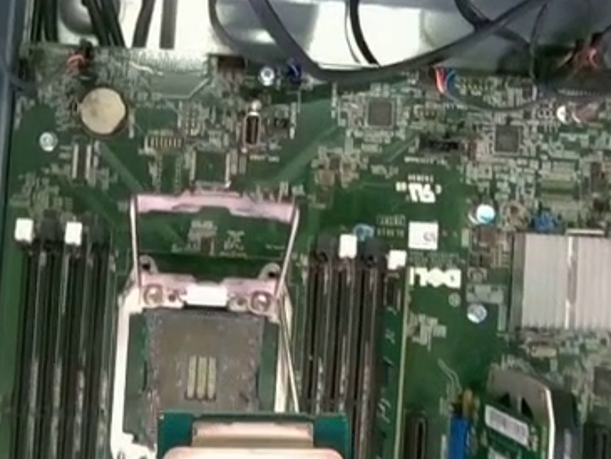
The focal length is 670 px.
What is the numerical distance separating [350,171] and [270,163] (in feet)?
0.119

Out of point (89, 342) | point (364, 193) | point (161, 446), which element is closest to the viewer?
point (161, 446)

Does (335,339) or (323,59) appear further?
(323,59)

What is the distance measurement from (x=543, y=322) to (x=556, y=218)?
0.048 metres

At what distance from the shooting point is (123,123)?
28.4 centimetres

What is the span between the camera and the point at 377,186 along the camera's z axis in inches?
11.99

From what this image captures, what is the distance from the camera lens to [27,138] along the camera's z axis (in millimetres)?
280

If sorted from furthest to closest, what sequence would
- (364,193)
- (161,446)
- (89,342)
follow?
(364,193) > (89,342) > (161,446)

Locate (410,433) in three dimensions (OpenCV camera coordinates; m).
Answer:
(0.046, 0.090, 0.301)

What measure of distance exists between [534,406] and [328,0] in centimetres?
19.8

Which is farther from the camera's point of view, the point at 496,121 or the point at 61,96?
the point at 496,121

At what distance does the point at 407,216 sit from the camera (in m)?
0.306

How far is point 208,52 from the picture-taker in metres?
0.294

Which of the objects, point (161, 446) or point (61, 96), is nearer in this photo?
point (161, 446)

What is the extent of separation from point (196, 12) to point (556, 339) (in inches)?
8.76

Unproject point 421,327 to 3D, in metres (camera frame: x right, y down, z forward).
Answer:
(0.050, 0.044, 0.305)

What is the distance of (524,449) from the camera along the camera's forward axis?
24.7 cm

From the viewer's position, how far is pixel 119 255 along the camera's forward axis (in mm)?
284

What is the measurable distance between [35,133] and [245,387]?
0.145 meters

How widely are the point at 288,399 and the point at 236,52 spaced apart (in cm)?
16.1

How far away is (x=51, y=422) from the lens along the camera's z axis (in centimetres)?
27.5

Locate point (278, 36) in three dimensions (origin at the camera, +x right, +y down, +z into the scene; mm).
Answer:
(-11, -73, 252)

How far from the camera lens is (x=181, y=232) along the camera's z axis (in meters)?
0.289
